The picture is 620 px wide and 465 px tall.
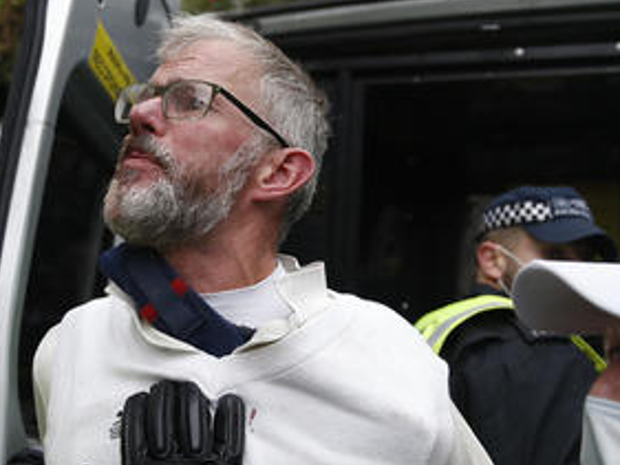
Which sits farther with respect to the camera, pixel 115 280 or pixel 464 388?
pixel 464 388

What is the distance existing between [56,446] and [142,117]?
71cm

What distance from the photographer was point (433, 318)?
2851 millimetres

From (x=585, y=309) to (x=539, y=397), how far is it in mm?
834

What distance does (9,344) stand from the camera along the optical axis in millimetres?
2043

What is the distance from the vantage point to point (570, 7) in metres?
3.41

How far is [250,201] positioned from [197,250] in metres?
0.16

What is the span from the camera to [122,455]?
4.82 ft

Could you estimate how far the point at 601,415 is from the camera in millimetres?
1531

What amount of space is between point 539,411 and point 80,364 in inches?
49.9

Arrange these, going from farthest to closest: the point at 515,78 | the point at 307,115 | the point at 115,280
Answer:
the point at 515,78
the point at 307,115
the point at 115,280

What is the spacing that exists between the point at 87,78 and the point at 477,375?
4.28 feet

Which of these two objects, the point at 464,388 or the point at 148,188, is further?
the point at 464,388

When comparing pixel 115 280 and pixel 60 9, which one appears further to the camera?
pixel 60 9

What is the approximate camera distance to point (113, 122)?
2793mm

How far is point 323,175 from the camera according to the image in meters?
3.75

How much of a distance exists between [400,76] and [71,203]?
5.16ft

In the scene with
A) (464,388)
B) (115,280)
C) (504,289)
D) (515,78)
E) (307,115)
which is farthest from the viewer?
(515,78)

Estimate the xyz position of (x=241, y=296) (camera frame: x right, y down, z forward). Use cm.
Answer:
(-14, 13, 186)

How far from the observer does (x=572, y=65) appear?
142 inches

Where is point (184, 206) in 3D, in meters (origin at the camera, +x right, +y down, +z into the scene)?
(-0.25, -0.05, 1.85)

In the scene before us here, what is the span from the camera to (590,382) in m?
2.50

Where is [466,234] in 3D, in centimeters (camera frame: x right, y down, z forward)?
(86, 2, 527)
